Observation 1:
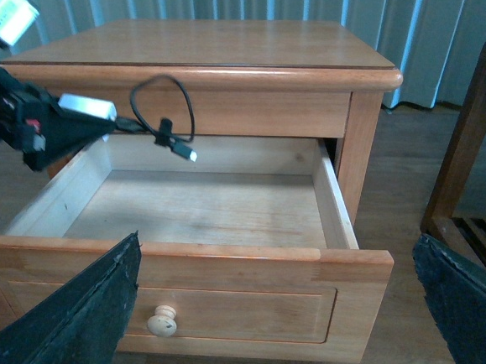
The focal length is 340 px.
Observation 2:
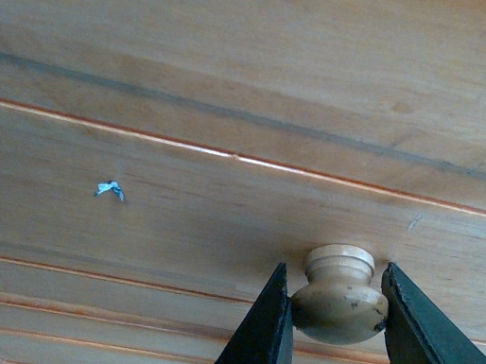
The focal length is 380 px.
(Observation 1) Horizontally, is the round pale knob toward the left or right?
Left.

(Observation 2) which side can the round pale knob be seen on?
Right.

